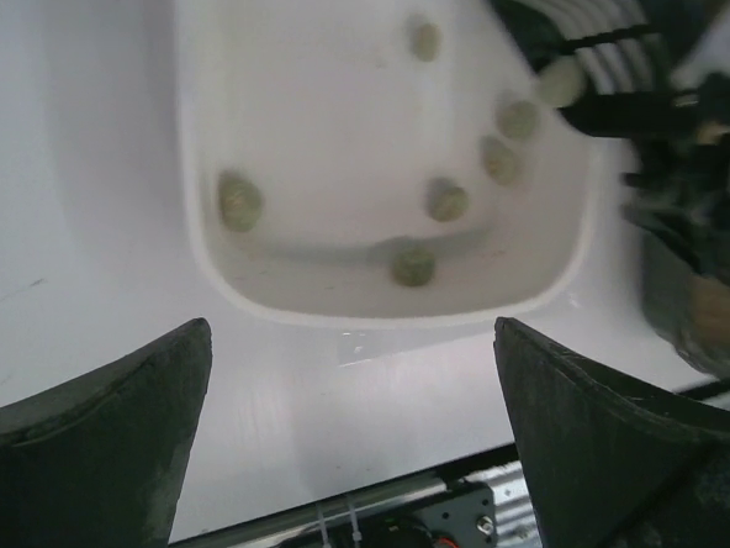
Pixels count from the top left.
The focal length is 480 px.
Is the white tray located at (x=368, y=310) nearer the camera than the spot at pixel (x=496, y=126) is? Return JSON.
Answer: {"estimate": true}
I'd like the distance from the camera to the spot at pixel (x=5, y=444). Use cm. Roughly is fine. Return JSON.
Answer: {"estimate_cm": 6}
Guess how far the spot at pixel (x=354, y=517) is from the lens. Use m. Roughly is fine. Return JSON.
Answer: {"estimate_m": 0.41}
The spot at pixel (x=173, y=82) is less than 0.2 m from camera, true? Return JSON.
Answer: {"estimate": false}
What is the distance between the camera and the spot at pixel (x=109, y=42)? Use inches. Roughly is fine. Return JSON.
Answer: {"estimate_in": 12}
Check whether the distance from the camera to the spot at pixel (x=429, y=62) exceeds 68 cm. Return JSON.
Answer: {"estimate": false}
